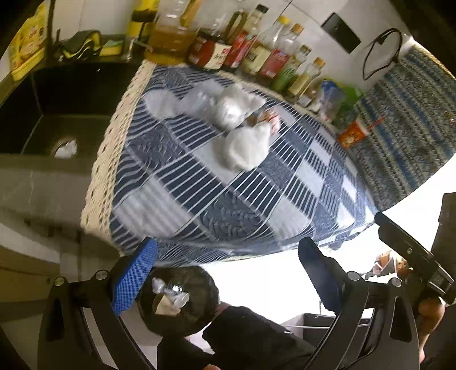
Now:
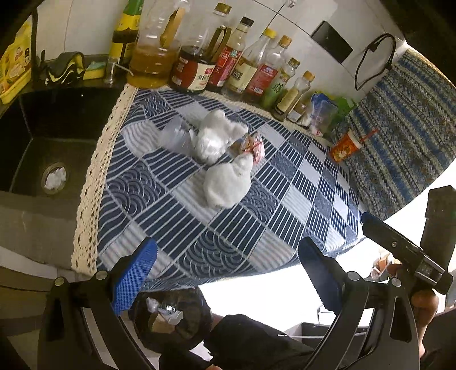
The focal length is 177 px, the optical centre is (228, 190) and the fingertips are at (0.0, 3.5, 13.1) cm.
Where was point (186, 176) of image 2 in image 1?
[206, 140]
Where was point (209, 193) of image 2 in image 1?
[230, 154]
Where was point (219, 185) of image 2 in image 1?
[240, 147]
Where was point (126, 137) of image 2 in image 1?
[147, 103]
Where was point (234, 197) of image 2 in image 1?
[254, 160]
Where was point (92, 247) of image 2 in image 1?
[106, 202]
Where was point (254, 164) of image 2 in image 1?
[270, 135]
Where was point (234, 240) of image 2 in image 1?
[254, 202]
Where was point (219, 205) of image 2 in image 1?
[240, 166]
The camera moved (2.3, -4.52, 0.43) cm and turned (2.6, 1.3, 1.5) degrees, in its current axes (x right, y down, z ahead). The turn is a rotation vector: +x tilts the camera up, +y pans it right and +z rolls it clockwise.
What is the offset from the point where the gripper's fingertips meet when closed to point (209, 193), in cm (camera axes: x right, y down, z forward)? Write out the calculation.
Match in image 1: (230, 154)
Lens distortion: small
With the camera's turn undone = (230, 154) rotated by (-2.6, -1.3, -1.5) degrees = (225, 162)
Parallax in y = 162 − 193 = -31 px
Pixels from centre = 162 − 190 = -28 px
Depth = (focal length × move down − pixels from centre × move ahead) / parallax = (177 × (-4.52) − (-28) × 0.43) / (-31) = (-800.04 − (-12.04)) / (-31) = -788 / (-31) = 25.4 cm
Right of the camera = (x − centre x) × depth / focal length = (209 − 228) × 25.4 / 177 = -2.7 cm
Down from the camera = (y − centre y) × depth / focal length = (193 − 190) × 25.4 / 177 = 0.4 cm
Offset = (right, down, depth) − fingertips = (-2.7, 0.4, 25.4) − (0.0, 3.5, 13.1) = (-2.7, -3.1, 12.3) cm
Between the fingers? no
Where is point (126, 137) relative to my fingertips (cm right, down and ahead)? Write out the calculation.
Match in image 1: (147, 103)
Lens distortion: too large to triangulate
Depth ≈ 25.4 cm
Right of the camera ≈ -17.3 cm
Down from the camera ≈ -8.9 cm
Offset = (right, down, depth) − fingertips = (-17.3, -8.9, 25.4) − (0.0, 3.5, 13.1) = (-17.3, -12.4, 12.3) cm
Between the fingers? no
